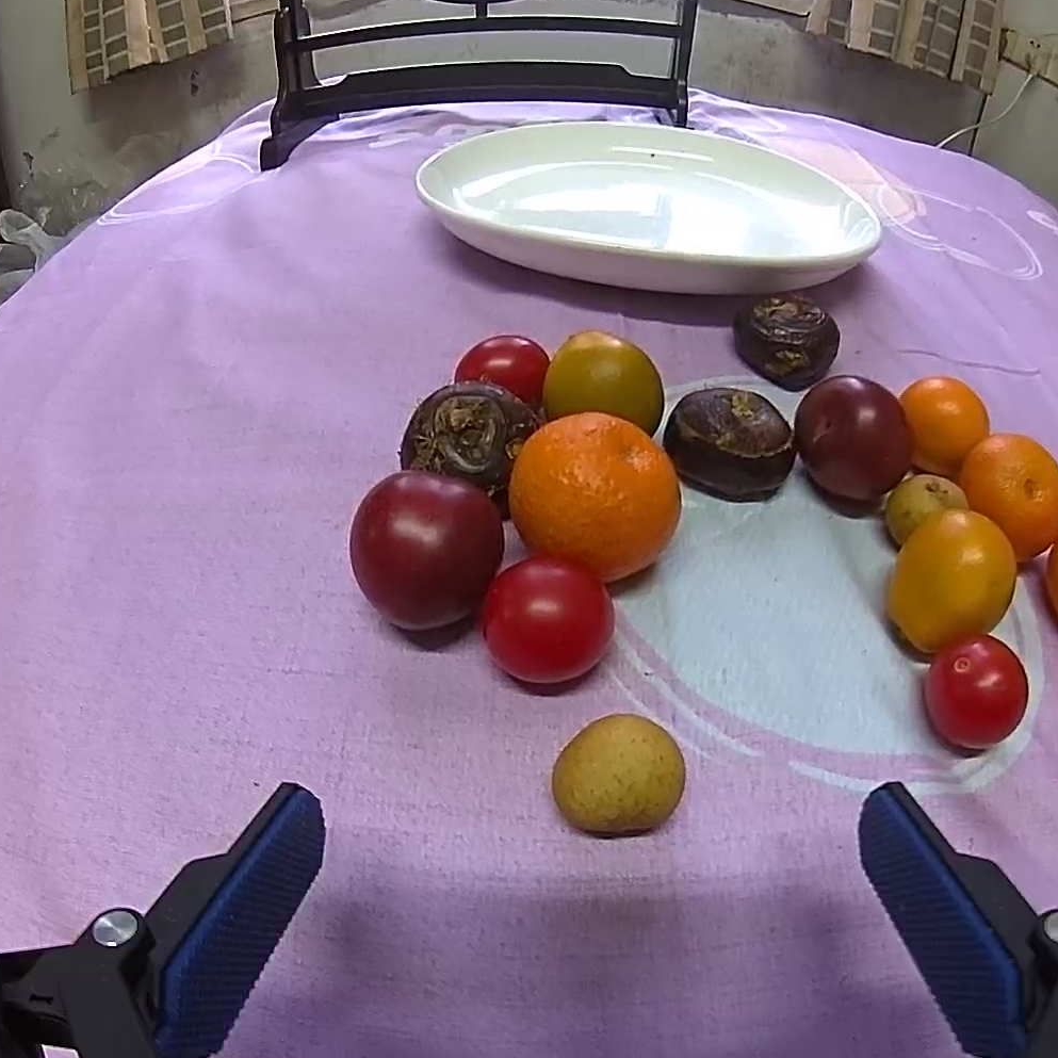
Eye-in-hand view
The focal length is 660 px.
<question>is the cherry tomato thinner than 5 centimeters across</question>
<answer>Yes</answer>
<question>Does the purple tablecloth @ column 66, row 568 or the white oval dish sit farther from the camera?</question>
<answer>The white oval dish</answer>
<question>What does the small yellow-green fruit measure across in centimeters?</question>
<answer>2.9 centimeters</answer>
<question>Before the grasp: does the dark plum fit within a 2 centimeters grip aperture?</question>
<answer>No</answer>
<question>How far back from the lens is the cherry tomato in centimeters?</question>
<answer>14.7 centimeters</answer>
